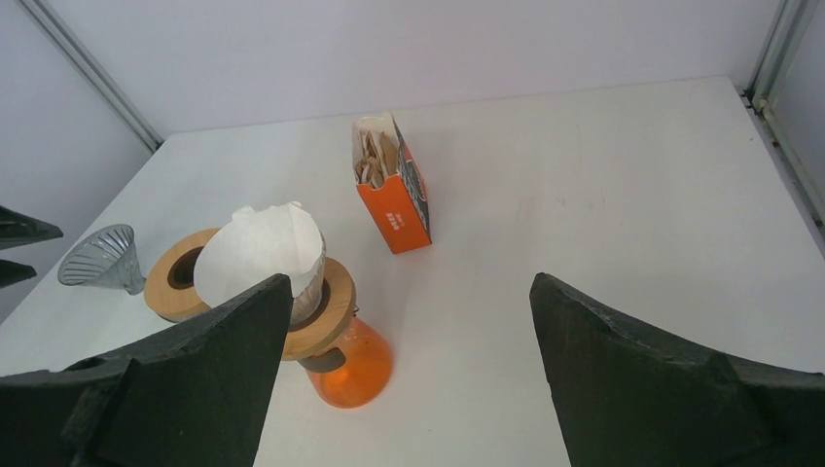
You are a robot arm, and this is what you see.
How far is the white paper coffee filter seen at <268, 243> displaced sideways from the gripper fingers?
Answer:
0.11 m left
